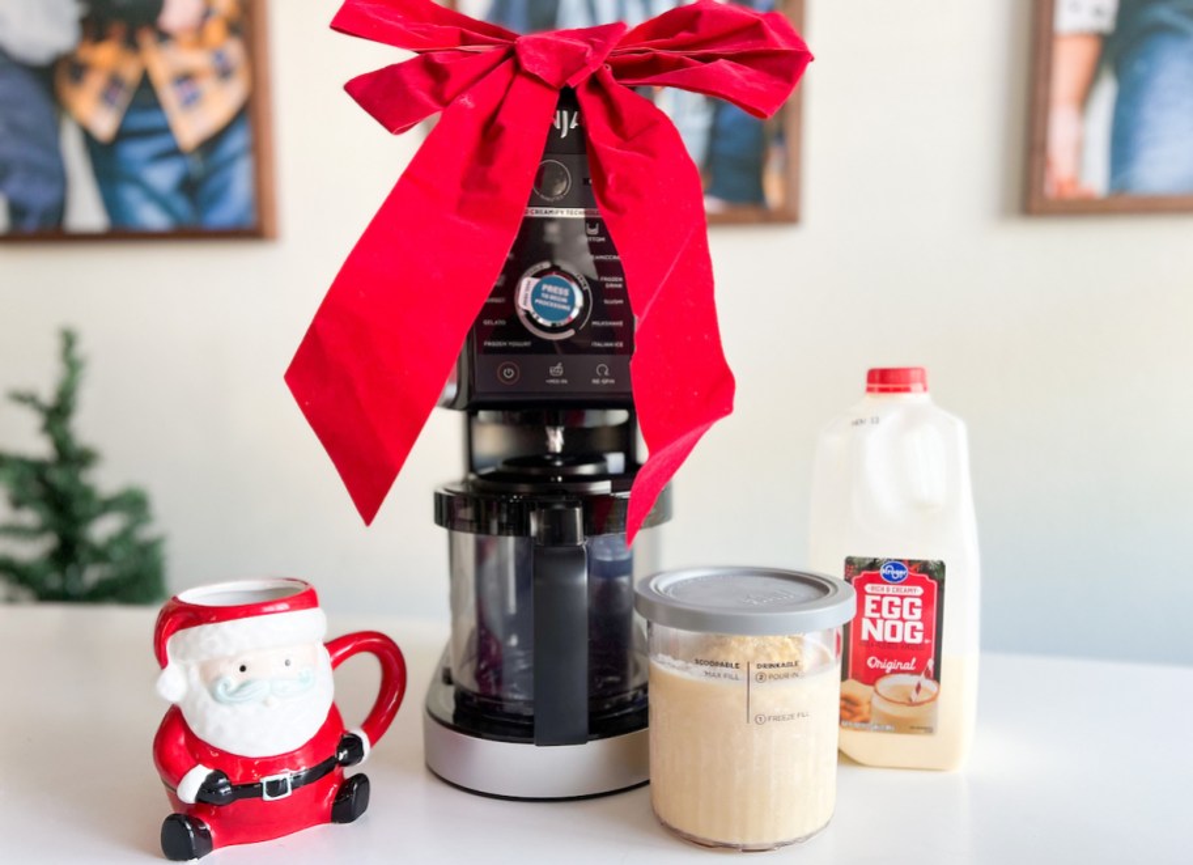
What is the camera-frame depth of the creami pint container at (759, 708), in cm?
49.4
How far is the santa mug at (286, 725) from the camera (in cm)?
49.1
